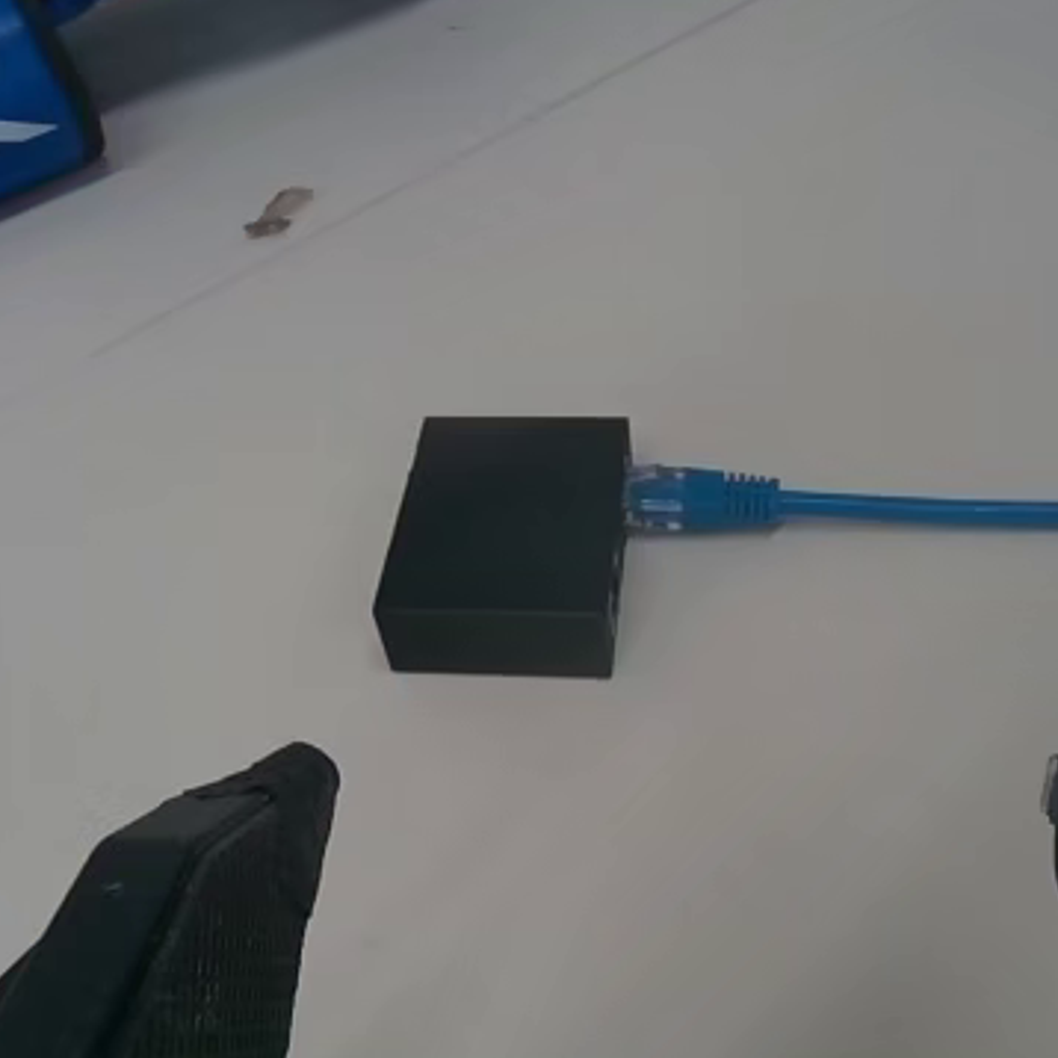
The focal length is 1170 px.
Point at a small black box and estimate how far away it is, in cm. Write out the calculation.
Position in the image: (500, 571)
Opposite edges: (390, 541), (623, 548)
Apparent span = √((623 - 390)² + (548 - 541)²) = 233 px
Actual span ≈ 4.5 cm
Depth = focal length · actual span / apparent span = 1170 · 4.5 / 233 = 22.6 cm
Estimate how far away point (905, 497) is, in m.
0.243
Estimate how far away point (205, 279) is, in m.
0.328
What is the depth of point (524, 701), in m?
0.226
